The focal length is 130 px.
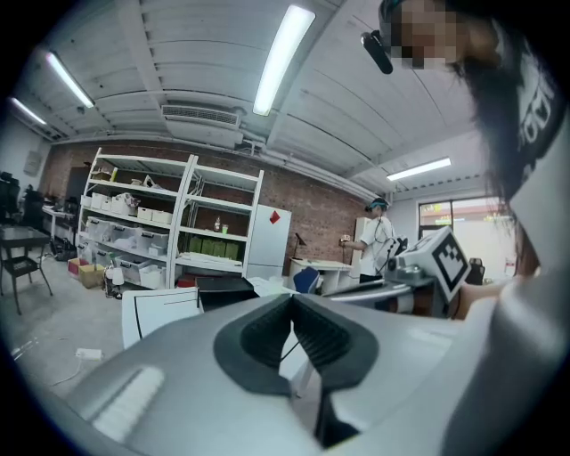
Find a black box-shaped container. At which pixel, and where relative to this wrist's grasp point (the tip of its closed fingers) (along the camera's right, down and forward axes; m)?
[222, 290], offset (-0.281, 0.210, 0.385)

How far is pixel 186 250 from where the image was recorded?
6.454 feet

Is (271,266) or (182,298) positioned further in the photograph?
(271,266)

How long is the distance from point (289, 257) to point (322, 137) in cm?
236.5

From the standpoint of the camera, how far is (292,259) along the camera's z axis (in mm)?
2544

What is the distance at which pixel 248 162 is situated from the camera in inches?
96.70

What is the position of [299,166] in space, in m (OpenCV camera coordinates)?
(0.230, -1.225, 2.531)

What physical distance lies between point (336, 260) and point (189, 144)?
4.154 metres

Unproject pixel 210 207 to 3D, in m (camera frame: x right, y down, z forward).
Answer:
(-1.354, -0.357, 2.144)

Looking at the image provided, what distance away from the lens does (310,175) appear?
107.54 inches

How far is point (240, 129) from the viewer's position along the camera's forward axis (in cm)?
192.4

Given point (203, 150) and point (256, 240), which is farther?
point (203, 150)

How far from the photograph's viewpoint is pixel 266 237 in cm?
191.0

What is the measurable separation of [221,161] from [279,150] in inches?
47.70

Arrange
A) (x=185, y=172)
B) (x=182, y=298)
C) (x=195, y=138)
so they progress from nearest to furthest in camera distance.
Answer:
1. (x=182, y=298)
2. (x=185, y=172)
3. (x=195, y=138)

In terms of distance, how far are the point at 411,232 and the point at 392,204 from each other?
1036 millimetres

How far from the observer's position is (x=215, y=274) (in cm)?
204.5

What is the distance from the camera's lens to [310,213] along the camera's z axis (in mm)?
2924
